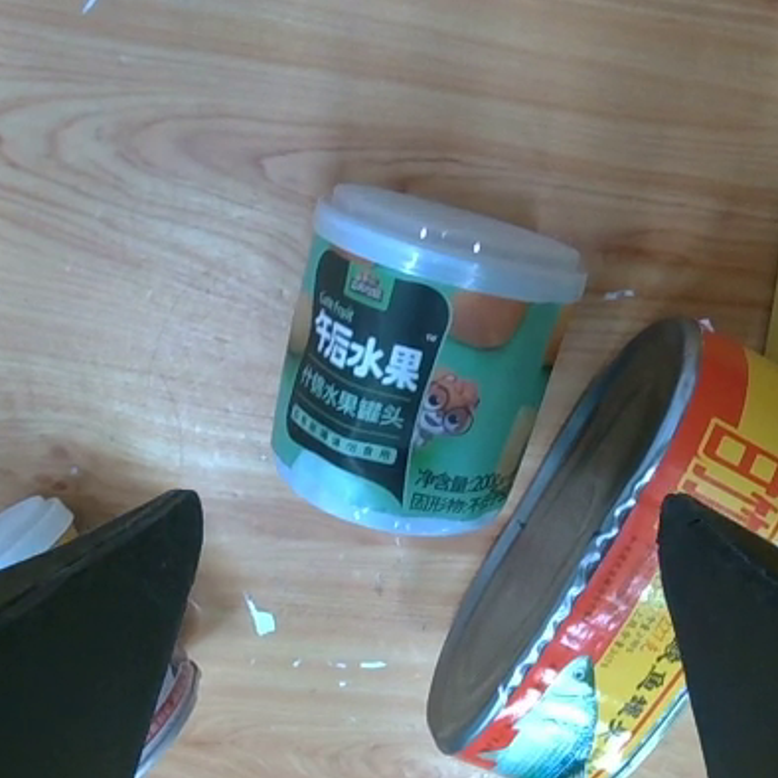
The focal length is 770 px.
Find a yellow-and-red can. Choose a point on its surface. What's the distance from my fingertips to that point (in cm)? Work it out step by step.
Where the fingertips would meet: at (427, 514), depth ≈ 14.9 cm
Yellow-and-red can: at (559, 676), depth ≈ 19.5 cm
Forward = object depth - fingertip depth = 19.5 - 14.9 = 4.6 cm
Right of the fingertips ≈ 3.2 cm
Down from the fingertips ≈ 4.7 cm
Distance = √(forward² + right² + down²) = √(4.6² + 3.2² + 4.7²) = 7.3 cm
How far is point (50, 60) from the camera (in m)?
0.20
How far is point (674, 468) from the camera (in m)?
0.18
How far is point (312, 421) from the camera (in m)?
0.18
